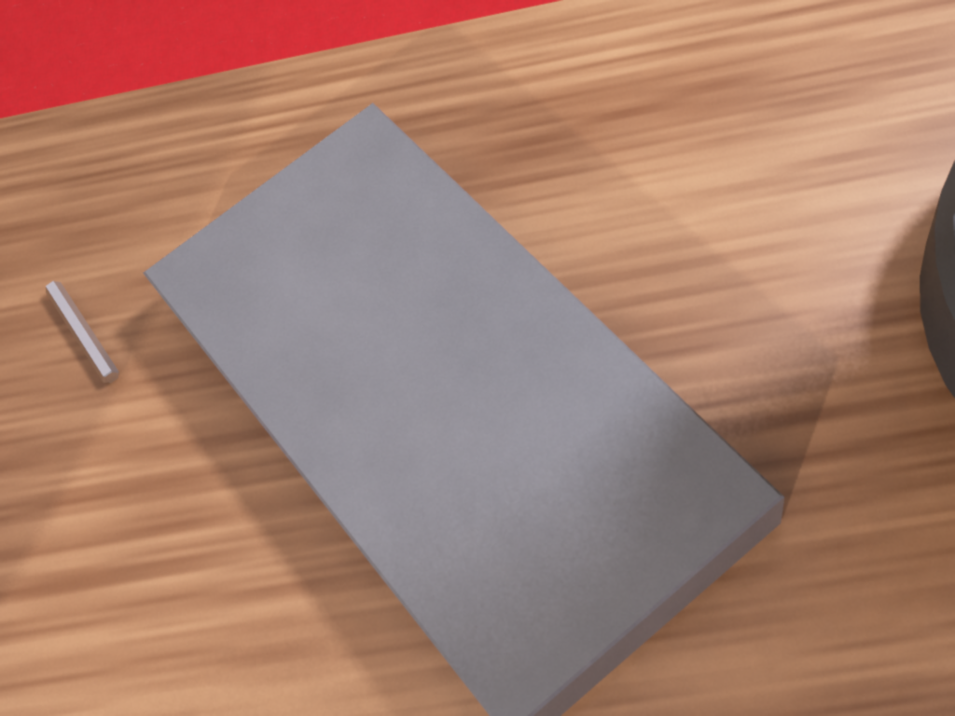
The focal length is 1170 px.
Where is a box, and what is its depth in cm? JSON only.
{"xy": [464, 417], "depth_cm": 32.1}
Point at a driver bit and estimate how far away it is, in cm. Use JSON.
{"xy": [82, 332], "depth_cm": 37.9}
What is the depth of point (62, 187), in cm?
41.6
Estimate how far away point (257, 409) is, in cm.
33.4
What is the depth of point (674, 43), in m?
0.395
